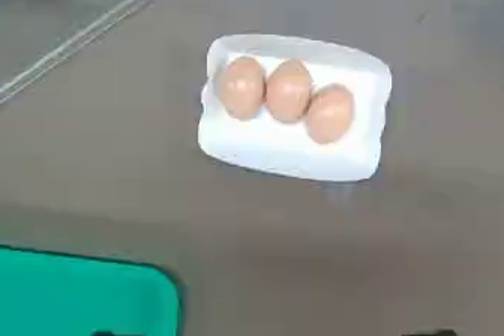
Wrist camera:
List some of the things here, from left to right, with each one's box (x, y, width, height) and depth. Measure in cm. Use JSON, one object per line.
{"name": "white egg tray", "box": [198, 34, 194, 148], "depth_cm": 56.2}
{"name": "brown egg", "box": [218, 57, 48, 63], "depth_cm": 53.7}
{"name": "brown egg", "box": [266, 60, 46, 63], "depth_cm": 53.8}
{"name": "brown egg", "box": [304, 84, 50, 60], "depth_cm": 54.1}

